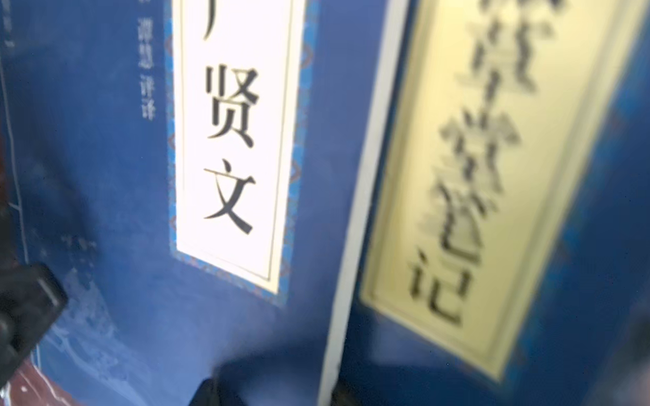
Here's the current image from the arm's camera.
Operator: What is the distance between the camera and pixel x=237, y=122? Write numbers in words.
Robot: Seven centimetres
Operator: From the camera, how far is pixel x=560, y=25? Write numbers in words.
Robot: Six centimetres
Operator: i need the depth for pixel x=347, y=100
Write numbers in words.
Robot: Six centimetres
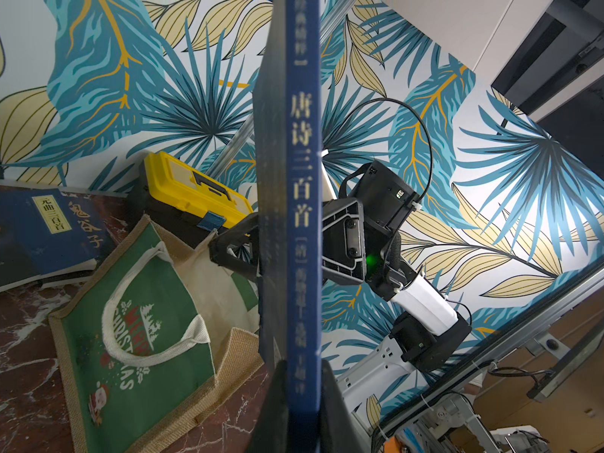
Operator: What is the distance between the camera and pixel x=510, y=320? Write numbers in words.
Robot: Seventy-one centimetres
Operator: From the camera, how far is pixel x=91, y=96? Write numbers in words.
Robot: Fifty-four centimetres
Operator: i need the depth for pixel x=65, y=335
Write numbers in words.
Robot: Forty-one centimetres
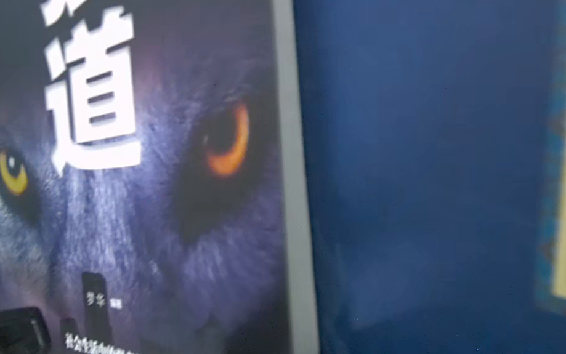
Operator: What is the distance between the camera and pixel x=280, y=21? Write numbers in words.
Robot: Nine centimetres
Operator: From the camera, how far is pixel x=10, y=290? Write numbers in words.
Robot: Sixteen centimetres
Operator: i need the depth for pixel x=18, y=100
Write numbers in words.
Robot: Fifteen centimetres
